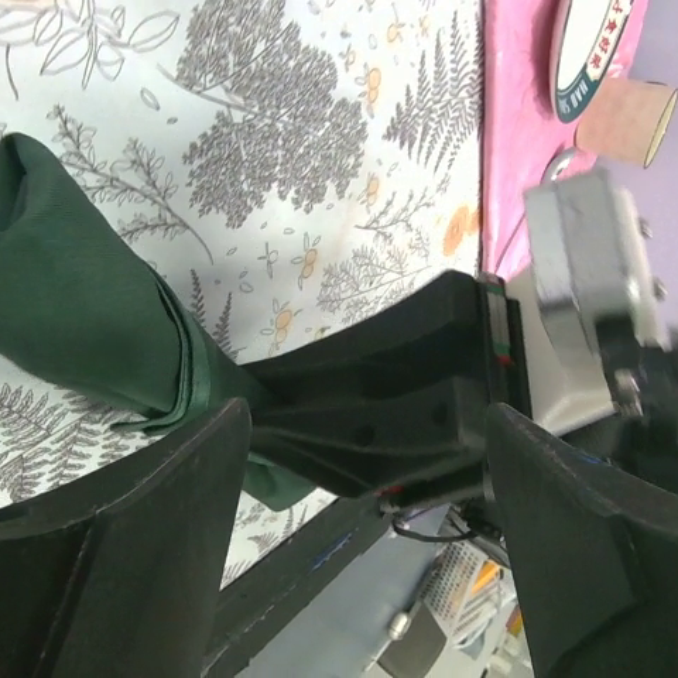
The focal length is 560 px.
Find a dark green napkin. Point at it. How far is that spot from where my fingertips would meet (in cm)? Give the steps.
Where the fingertips would meet: pixel (365, 411), depth ~ 14.9 cm
Dark green napkin: pixel (47, 286), depth ~ 13.9 cm
Forward = object depth - fingertip depth = 13.9 - 14.9 = -1.0 cm
Right of the fingertips ~ -8.0 cm
Down from the fingertips ~ -3.3 cm
Straight-line distance = sqrt(forward**2 + right**2 + down**2) = sqrt((-1.0)**2 + (-8.0)**2 + (-3.3)**2) = 8.7 cm
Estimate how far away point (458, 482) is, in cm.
19.9
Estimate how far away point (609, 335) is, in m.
0.13
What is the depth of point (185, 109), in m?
0.19
